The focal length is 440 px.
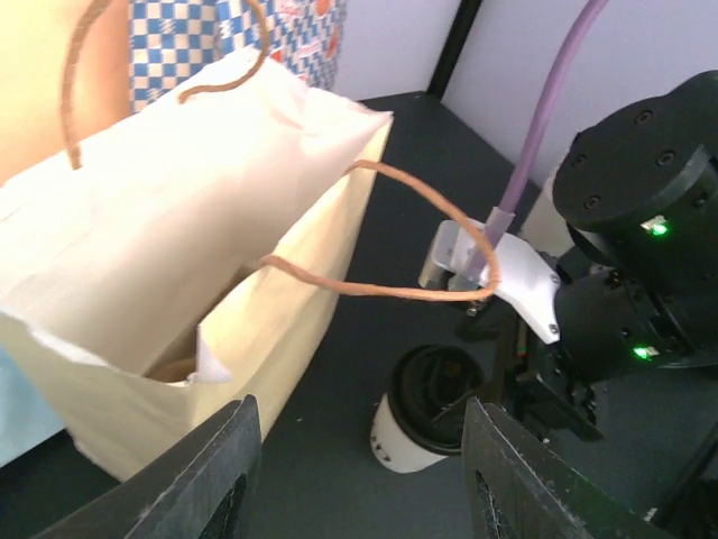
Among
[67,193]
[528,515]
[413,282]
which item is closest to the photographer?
[528,515]

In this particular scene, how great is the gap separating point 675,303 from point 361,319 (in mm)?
342

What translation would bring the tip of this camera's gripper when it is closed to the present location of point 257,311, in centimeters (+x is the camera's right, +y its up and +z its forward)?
(-4.5, 1.6, 9.6)

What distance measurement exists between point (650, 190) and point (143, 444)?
9.70 inches

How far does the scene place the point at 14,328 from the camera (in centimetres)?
17.0

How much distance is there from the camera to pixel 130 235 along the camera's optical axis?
0.27 m

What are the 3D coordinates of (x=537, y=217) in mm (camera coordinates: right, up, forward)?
(236, 73, 583)

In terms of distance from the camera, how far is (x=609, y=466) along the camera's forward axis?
0.46 metres

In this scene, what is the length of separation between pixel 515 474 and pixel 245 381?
0.16 metres

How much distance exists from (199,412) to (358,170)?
0.14 metres

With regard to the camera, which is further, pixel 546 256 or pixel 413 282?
pixel 413 282

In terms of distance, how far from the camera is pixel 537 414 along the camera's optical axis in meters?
0.24

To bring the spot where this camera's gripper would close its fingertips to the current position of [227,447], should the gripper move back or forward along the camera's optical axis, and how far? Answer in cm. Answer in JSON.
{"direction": "back", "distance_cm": 1.8}

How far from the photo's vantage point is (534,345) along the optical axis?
0.758ft

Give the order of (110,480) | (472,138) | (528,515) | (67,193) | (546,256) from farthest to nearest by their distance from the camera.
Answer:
(472,138), (110,480), (546,256), (67,193), (528,515)

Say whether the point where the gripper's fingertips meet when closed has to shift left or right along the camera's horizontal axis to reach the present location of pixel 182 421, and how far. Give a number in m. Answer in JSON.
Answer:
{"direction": "left", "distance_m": 0.070}

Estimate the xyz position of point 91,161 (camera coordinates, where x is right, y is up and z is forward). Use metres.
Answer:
(-0.131, 0.054, 0.212)

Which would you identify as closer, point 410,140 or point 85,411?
point 85,411

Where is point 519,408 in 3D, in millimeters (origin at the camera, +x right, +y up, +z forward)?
(85, -72, 233)

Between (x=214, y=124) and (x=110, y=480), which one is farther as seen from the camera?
(x=110, y=480)

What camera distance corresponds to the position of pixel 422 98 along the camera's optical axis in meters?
0.88

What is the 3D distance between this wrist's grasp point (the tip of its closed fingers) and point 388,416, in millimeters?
266

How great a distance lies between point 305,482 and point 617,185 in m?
0.34

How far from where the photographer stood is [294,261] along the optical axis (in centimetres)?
20.9

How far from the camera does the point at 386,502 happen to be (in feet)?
1.27

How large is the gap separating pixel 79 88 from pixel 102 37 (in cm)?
5.0

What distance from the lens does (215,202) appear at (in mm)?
339
